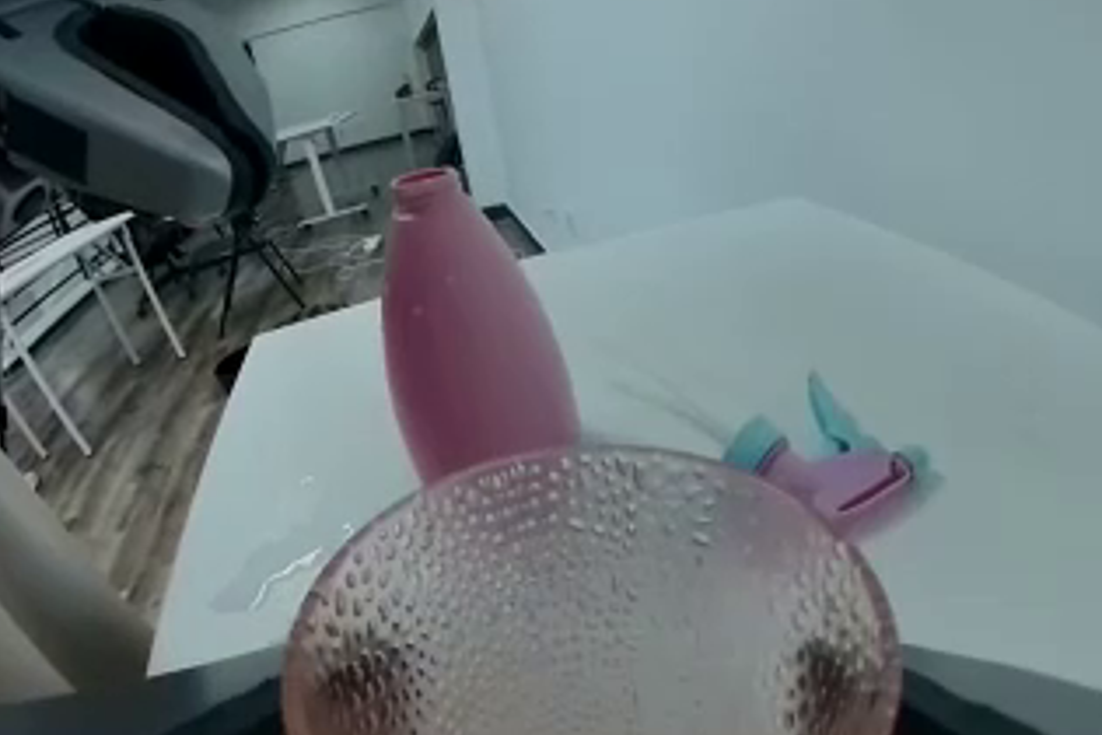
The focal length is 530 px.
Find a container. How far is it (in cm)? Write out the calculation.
Pixel: (463, 355)
Endpoints: (384, 337), (536, 296)
Span in the image = √((536 - 384)² + (337 - 296)²) = 157 px
True span ≈ 6.4 cm
Depth = focal length × true span / span in the image = 530 × 6.4 / 157 = 21.6 cm
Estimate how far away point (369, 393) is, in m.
0.347
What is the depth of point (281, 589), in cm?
21.5
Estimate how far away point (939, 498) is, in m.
0.212
